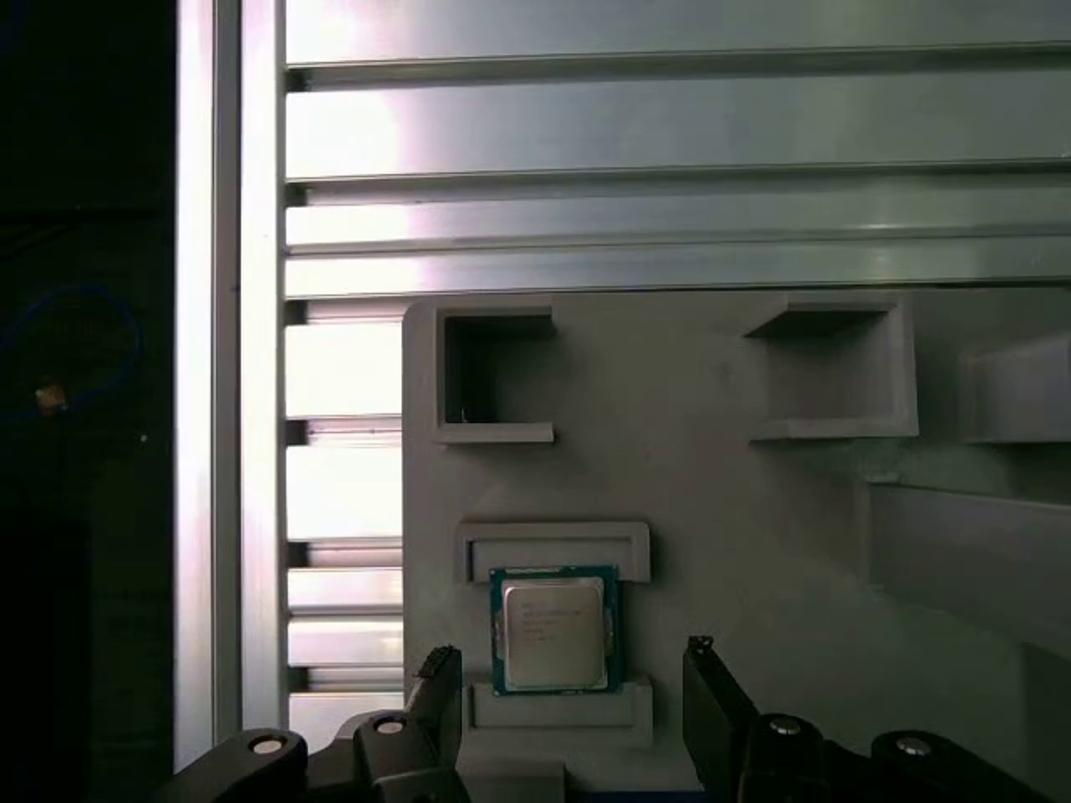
**Is the small square cpu narrow enough to fit in a gripper that opens to 0.053 metres?**
Yep

**What should the robot do to move the grey fixture block at pixel 514,544 to where the small square cpu at pixel 556,634 is? Give the distances along the camera's left/right, up/down and forward/back. (Unit: metres) Positive means right and down and forward.**
(0.012, 0.025, -0.006)

